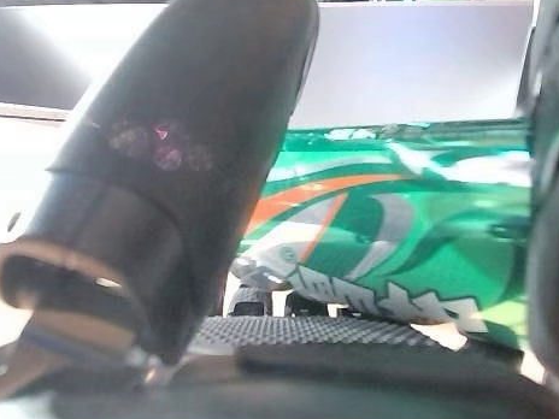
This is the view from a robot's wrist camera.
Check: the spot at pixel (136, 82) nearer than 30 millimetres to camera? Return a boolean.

false

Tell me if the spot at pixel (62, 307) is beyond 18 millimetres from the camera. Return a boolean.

true

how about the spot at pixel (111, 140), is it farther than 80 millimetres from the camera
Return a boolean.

false

